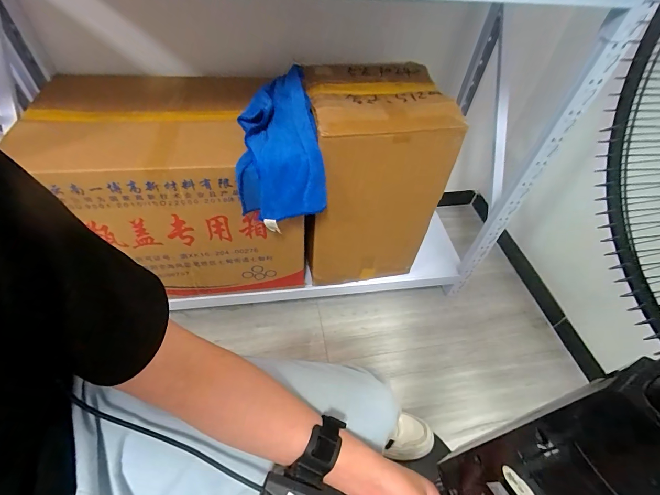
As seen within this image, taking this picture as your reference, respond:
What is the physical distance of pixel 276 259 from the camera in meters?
0.890

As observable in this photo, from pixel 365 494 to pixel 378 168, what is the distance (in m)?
0.578

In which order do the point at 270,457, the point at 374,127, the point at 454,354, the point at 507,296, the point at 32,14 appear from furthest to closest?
the point at 507,296
the point at 454,354
the point at 32,14
the point at 374,127
the point at 270,457

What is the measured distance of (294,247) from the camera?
86.1 centimetres

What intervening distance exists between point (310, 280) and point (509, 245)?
2.439 ft

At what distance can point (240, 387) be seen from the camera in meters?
0.339

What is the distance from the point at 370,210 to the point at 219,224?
1.194 feet

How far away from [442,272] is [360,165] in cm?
59.4

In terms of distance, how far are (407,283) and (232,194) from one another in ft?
2.114

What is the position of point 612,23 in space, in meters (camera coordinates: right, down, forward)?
(0.451, -0.358, 0.531)

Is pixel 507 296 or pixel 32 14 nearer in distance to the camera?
pixel 32 14

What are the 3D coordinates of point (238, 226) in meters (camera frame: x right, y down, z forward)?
(-0.215, -0.048, 0.778)

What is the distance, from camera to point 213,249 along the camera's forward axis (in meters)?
0.824

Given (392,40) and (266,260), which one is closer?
(392,40)

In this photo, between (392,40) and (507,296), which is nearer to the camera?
(392,40)

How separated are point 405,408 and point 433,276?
41.9 cm

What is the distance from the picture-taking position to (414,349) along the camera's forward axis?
1.084 meters

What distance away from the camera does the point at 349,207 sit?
81.6 centimetres

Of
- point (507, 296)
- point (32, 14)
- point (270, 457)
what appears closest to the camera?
point (270, 457)

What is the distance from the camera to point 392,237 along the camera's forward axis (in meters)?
0.900

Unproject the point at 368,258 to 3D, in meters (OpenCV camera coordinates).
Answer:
(0.110, 0.031, 0.953)

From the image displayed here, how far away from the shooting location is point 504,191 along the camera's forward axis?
88.5 cm

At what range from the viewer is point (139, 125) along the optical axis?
74.6 cm
